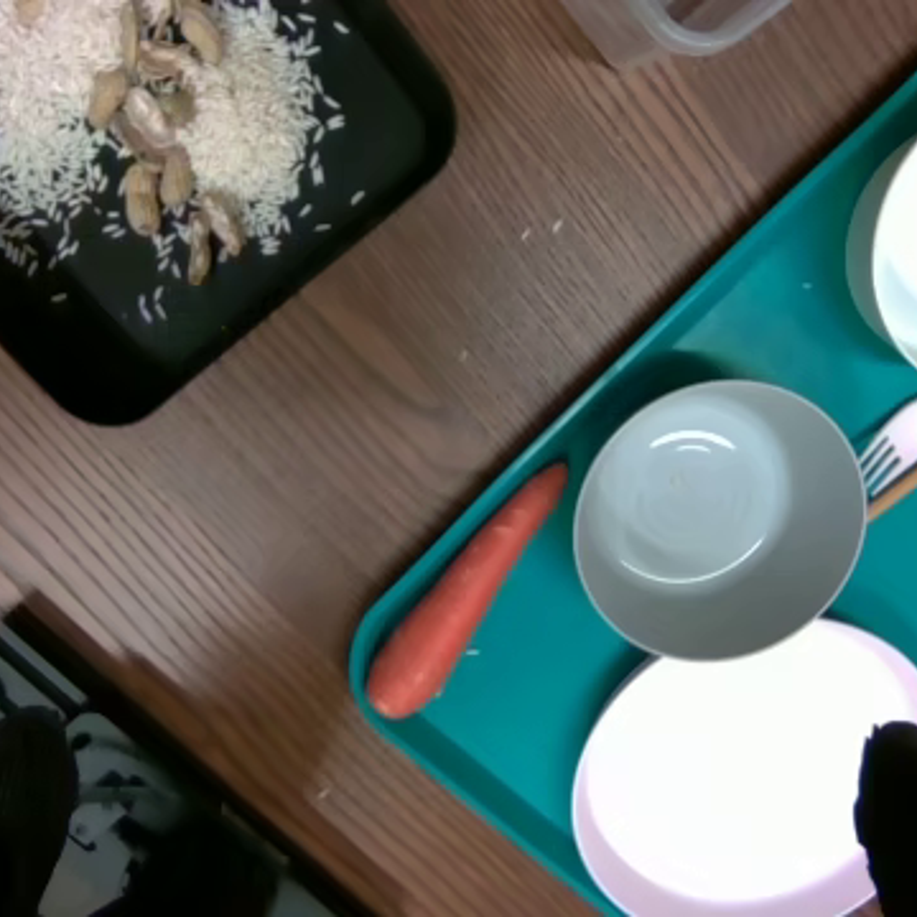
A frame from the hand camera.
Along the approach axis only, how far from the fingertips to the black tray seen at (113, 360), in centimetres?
25.7 centimetres
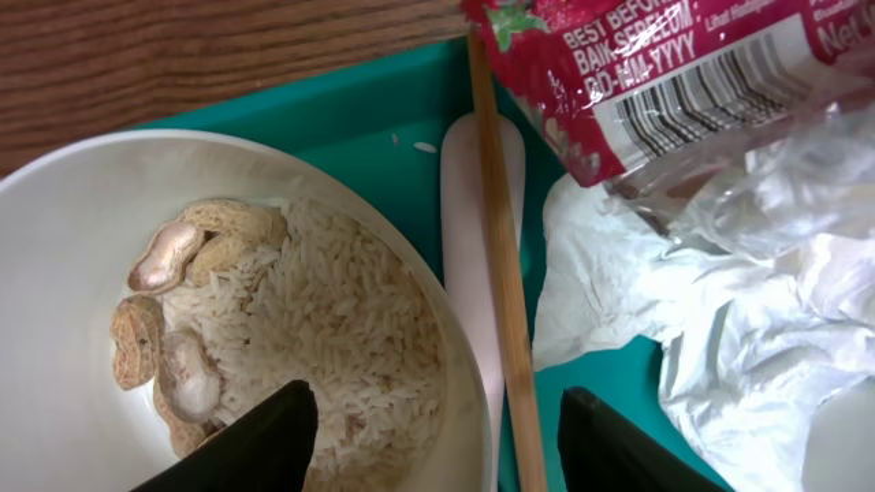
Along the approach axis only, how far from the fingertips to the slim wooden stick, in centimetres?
2.6 centimetres
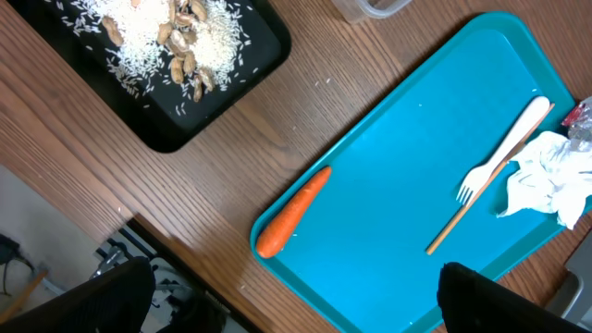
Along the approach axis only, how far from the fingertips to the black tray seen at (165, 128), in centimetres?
25.6 centimetres
